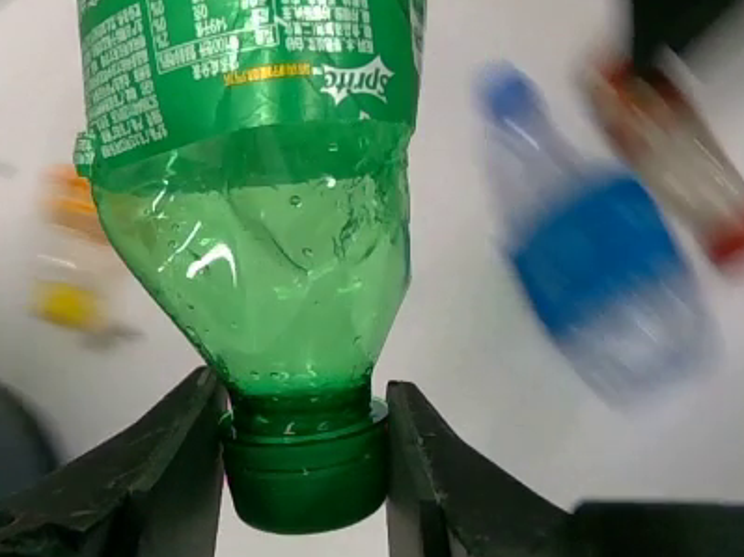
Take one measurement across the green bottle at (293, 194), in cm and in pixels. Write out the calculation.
Real size ≈ 4.7 cm
Endpoints: (93, 192), (406, 196)
Size in pixels = sqrt((406 - 93)^2 + (196 - 192)^2) = 313 px
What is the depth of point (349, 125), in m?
0.10
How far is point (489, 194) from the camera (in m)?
0.46
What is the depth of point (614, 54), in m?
0.50
